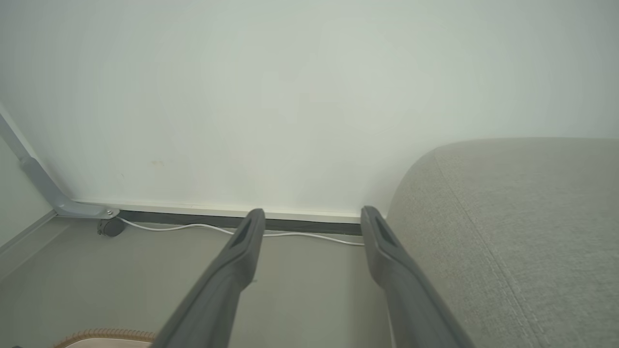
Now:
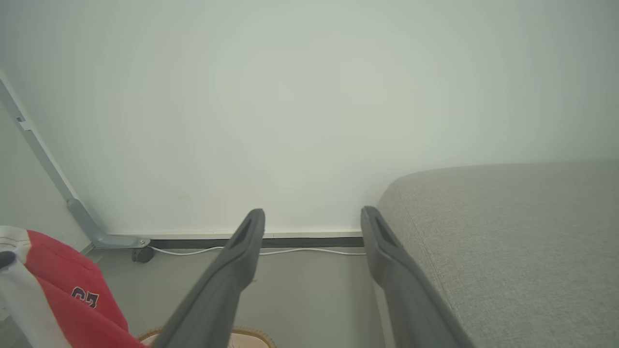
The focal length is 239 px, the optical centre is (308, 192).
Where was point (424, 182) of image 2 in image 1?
[479, 155]
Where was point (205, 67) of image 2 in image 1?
out of view
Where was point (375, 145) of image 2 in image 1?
[400, 105]
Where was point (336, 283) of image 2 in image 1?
[334, 279]
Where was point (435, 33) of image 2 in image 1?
out of view
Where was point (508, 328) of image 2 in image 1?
out of view
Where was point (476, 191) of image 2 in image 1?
[571, 172]
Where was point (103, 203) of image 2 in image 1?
[64, 164]
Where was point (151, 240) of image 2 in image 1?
[120, 211]
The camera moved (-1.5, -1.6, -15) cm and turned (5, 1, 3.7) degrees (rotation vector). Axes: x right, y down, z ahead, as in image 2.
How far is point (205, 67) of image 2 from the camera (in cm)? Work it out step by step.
Same point in image 1: out of view, so can't triangulate
Depth by eye ≈ 55.5 cm
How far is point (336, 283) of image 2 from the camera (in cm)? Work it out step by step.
Same point in image 1: (334, 279)
Lens distortion: small
Without the rotation = (334, 279) rotated by (-5, -1, -3.7) degrees = (337, 301)
Disparity in y = 301 − 283 = 18 px
Pixels from centre = 301 − 192 = 109 px
Depth = (focal length × move down − pixels from centre × move ahead) ÷ disparity = (239 × (-1.6) − 109 × (-15)) ÷ 18 = (-382.4 − (-1635)) ÷ 18 = 1252.6 ÷ 18 = 69.6 cm
